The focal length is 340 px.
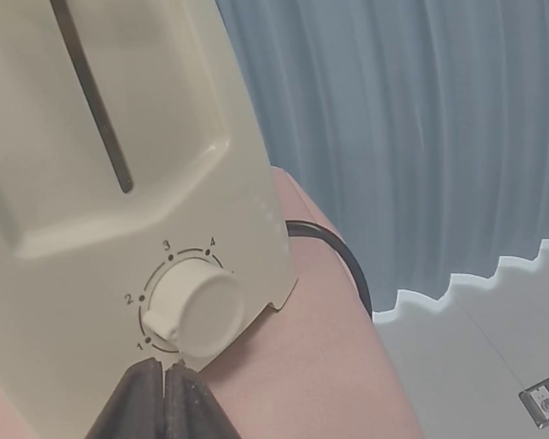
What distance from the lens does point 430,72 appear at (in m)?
0.78

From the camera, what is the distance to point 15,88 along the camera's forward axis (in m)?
0.06

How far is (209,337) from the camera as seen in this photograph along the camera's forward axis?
0.324 feet

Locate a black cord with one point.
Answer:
(349,257)

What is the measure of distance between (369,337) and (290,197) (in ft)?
0.49

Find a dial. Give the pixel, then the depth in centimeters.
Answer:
(205, 311), 9.5 centimeters

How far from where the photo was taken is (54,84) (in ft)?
0.23

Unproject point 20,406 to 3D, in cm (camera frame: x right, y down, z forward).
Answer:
(-6.5, 5.4, 7.0)

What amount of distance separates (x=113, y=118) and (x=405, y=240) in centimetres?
104.7

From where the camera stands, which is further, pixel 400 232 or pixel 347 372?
pixel 400 232

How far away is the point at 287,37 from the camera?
2.216 feet

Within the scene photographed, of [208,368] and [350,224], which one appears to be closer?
[208,368]

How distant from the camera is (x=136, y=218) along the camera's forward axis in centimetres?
8.9

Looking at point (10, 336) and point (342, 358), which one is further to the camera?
point (342, 358)

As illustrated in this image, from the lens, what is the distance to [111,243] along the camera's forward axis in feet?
0.27

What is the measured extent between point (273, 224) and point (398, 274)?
105.5 centimetres

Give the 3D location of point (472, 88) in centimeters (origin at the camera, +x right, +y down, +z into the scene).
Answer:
(50.6, -30.6, 80.2)

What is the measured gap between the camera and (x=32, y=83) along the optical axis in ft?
0.21

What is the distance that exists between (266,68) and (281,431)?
2.408 feet
